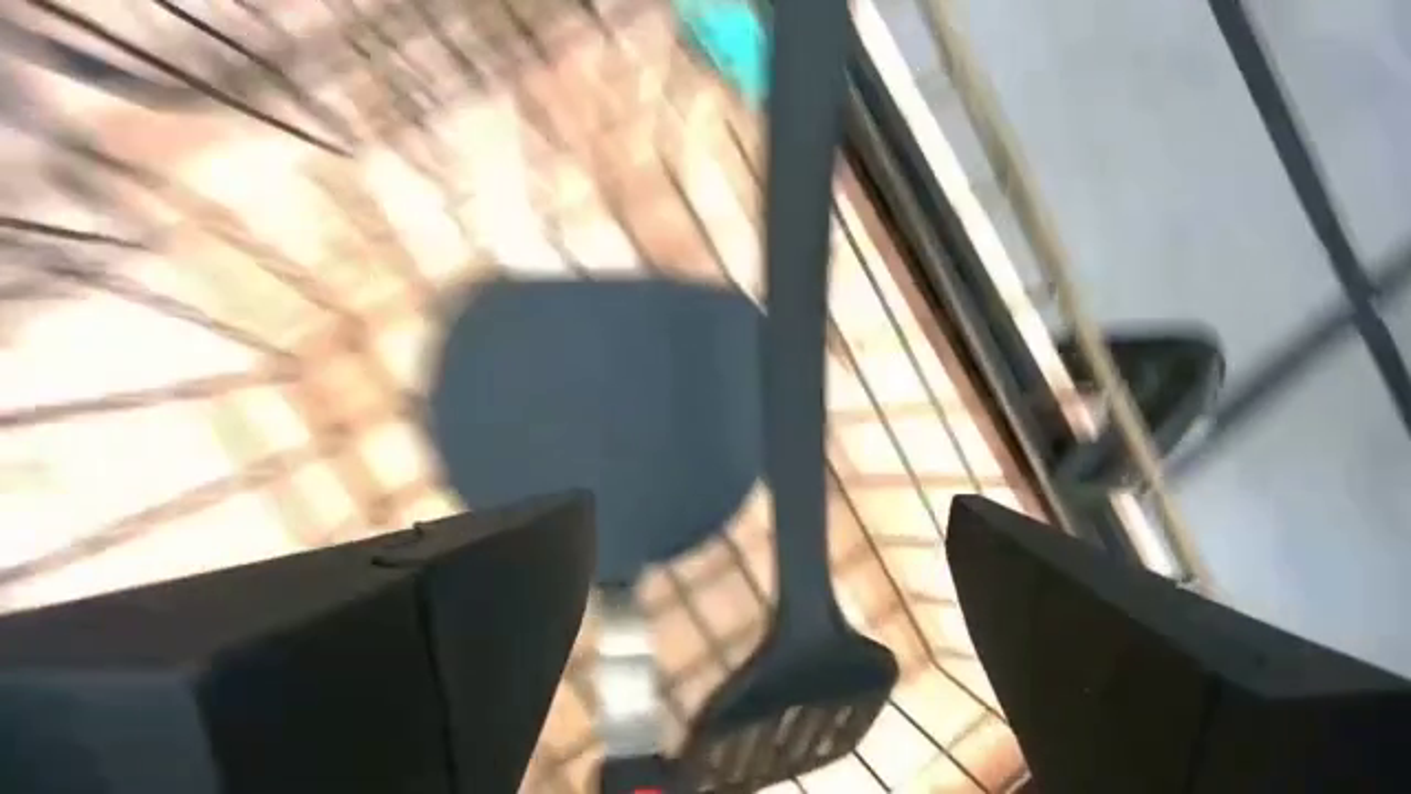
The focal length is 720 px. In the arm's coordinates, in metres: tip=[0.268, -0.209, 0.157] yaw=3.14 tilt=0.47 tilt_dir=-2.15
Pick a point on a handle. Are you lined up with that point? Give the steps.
Handle: pixel (790, 351)
Spot straight below the gripper: (616, 463)
Gap right in the image ≈ 0.031 m
Gap up in the image ≈ 0.034 m
Image right, in the arm's axes = (cos(yaw), sin(yaw)) = (cos(3.14), sin(3.14)) = (-1.000, 0.002)
Image up, in the arm's axes = (-sin(yaw), cos(yaw)) = (-0.002, -1.000)
Move = gap right * image right + gap up * image up = 0.031 * (-1.000, 0.002) + 0.034 * (-0.002, -1.000) = (-0.031, -0.034) m
New position = tip + move = (0.268, -0.209) + (-0.031, -0.034) = (0.237, -0.243) m
Distance to move = sqrt((-0.031)^2 + (-0.034)^2) = 0.046 m
Lined up (within 0.02 m)? 0.046 >= 0.02, so no
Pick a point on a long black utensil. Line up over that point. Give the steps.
Long black utensil: pixel (785, 717)
Spot straight below the gripper: (616, 463)
Gap right in the image ≈ 0.025 m
Gap up in the image ≈ -0.054 m
Image right, in the arm's axes = (cos(yaw), sin(yaw)) = (cos(3.14), sin(3.14)) = (-1.000, 0.002)
Image up, in the arm's axes = (-sin(yaw), cos(yaw)) = (-0.002, -1.000)
Move = gap right * image right + gap up * image up = 0.025 * (-1.000, 0.002) + (-0.054) * (-0.002, -1.000) = (-0.025, 0.054) m
New position = tip + move = (0.268, -0.209) + (-0.025, 0.054) = (0.243, -0.155) m
Distance to move = sqrt((-0.025)^2 + 0.054^2) = 0.060 m
Lined up before moving (within 0.02 m)? 0.060 >= 0.02, so no
